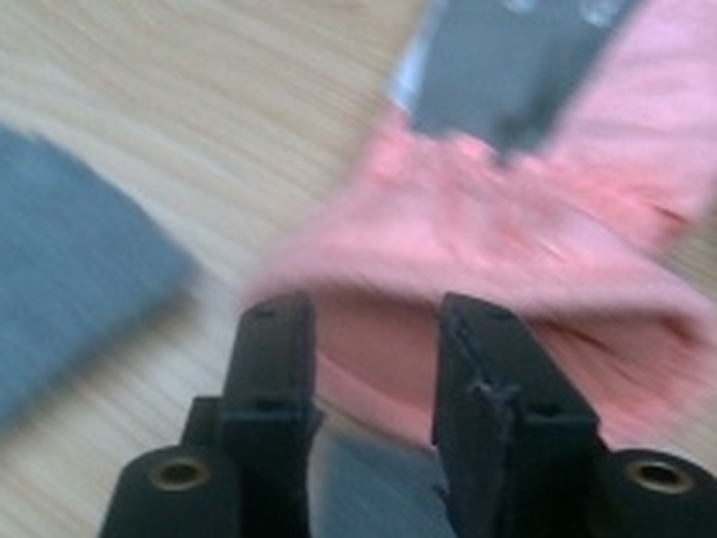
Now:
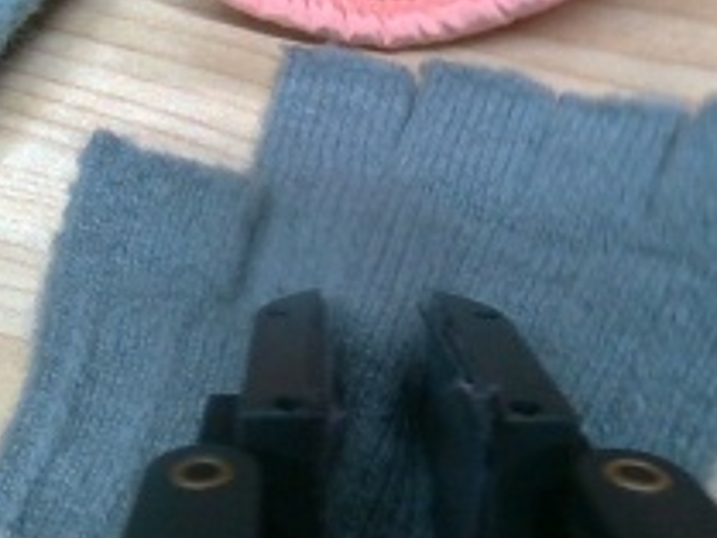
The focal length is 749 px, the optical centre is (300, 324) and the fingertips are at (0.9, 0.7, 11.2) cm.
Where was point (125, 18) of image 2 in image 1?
[210, 339]
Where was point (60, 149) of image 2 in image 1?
[127, 439]
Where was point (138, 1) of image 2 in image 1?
[220, 324]
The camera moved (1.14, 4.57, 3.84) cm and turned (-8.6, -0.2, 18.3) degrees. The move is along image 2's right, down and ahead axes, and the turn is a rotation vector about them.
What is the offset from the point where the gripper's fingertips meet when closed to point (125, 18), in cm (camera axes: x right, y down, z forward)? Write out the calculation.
Same point in image 1: (210, 339)
Lens distortion: small
With the camera's turn undone = (210, 339) rotated by (8.6, 0.2, -18.3) degrees = (204, 255)
Disparity in y = 255 - 18 = 237 px
Pixels from centre = 255 - 324 = -69 px
Depth = (focal length × move down - pixels from centre × move ahead) / disparity = (749 × 4.57 - (-69) × 3.84) / 237 = (3422.93 - (-264.96)) / 237 = 3687.89 / 237 = 15.6 cm
Right of the camera = (x - centre x) × depth / focal length = (125 - 300) × 15.6 / 749 = -3.6 cm
Down from the camera = (y - centre y) × depth / focal length = (18 - 324) × 15.6 / 749 = -6.4 cm
Offset = (right, down, depth) - fingertips = (-3.6, -6.4, 15.6) - (0.9, 0.7, 11.2) = (-4.5, -7.1, 4.4) cm
Would closing now pinch that exact spot? no
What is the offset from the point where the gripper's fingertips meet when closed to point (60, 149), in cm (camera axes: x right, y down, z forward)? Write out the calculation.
Same point in image 1: (127, 439)
Lens distortion: small
With the camera's turn undone = (127, 439) rotated by (8.6, 0.2, -18.3) degrees = (159, 375)
Disparity in y = 375 - 149 = 226 px
Pixels from centre = 375 - 324 = 51 px
Depth = (focal length × move down - pixels from centre × move ahead) / disparity = (749 × 4.57 - 51 × 3.84) / 226 = (3422.93 - 195.84) / 226 = 3227.09 / 226 = 14.3 cm
Right of the camera = (x - centre x) × depth / focal length = (60 - 300) × 14.3 / 749 = -4.6 cm
Down from the camera = (y - centre y) × depth / focal length = (149 - 324) × 14.3 / 749 = -3.3 cm
Offset = (right, down, depth) - fingertips = (-4.6, -3.3, 14.3) - (0.9, 0.7, 11.2) = (-5.5, -4.0, 3.1) cm
Would closing now pinch that exact spot? no
